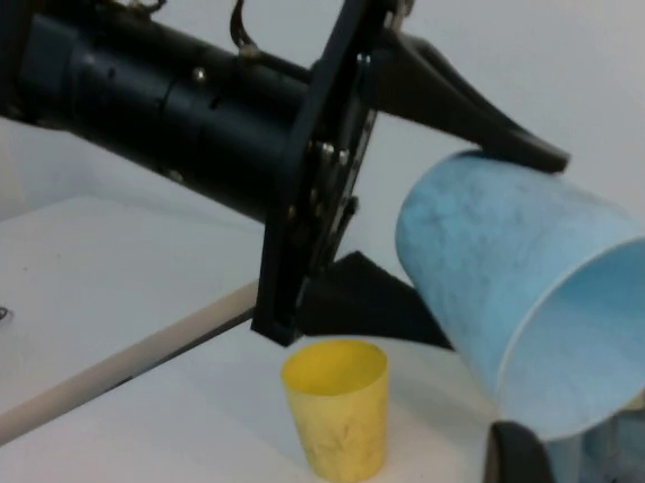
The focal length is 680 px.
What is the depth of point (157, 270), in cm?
93.1
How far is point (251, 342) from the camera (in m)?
0.702
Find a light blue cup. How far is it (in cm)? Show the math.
Pixel: (530, 268)
Edge pixels: (482, 383), (585, 192)
Size in the image = sqrt((585 - 482)**2 + (383 - 192)**2) = 217 px
Real size ~ 6.8 cm
Depth = focal length * real size / size in the image = 680 * 6.8 / 217 = 21.3 cm
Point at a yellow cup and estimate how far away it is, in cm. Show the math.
Pixel: (334, 379)
Edge pixels: (292, 411), (386, 411)
Size in the image = 386 - 292 = 94 px
Real size ~ 6.7 cm
Depth = focal length * real size / size in the image = 680 * 6.7 / 94 = 48.5 cm
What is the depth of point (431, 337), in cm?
26.0
